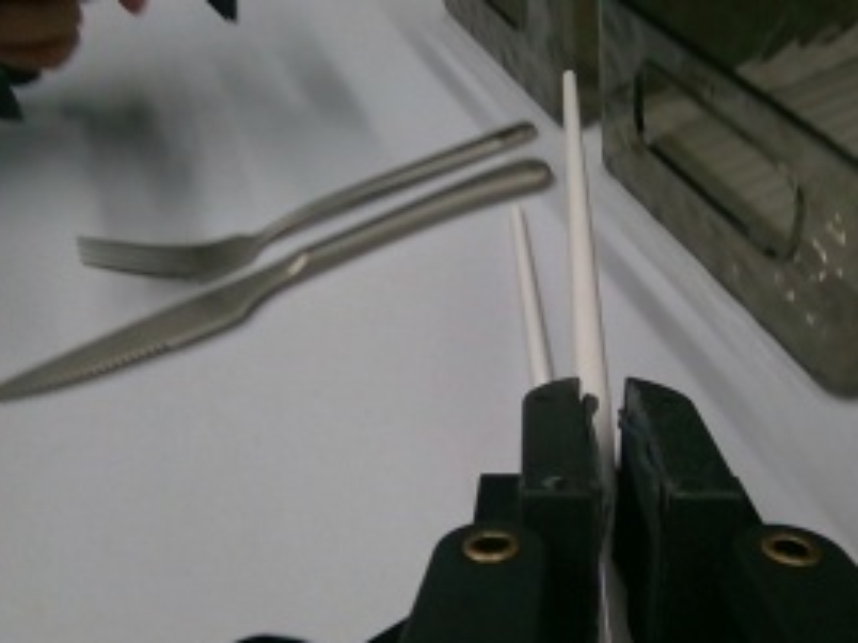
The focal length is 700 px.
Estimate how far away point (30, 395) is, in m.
0.252
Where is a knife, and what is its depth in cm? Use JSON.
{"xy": [222, 308], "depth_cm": 26.3}
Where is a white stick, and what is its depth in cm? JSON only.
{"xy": [533, 321], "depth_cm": 24.5}
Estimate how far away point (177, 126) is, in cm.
35.2
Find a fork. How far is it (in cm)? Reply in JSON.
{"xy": [164, 260], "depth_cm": 28.7}
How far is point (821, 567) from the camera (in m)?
0.066
